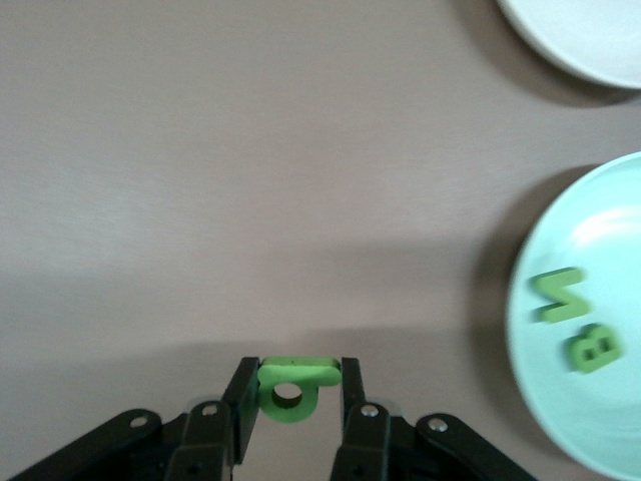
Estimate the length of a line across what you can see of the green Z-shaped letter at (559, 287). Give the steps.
Actual size ≈ 3.1 cm
Edges: (556, 271), (566, 319)
Size in pixels = √((566 - 556)² + (319 - 271)²) = 49 px
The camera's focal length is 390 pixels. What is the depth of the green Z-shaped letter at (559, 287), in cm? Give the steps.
Distance = focal length · actual size / size in pixels = 390 · 3.1 / 49 = 24.7 cm
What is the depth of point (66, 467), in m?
0.090
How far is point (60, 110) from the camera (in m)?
0.219
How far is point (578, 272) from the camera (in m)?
0.241
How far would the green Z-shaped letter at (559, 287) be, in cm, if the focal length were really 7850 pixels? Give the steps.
Distance = focal length · actual size / size in pixels = 7850 · 3.1 / 49 = 496.6 cm
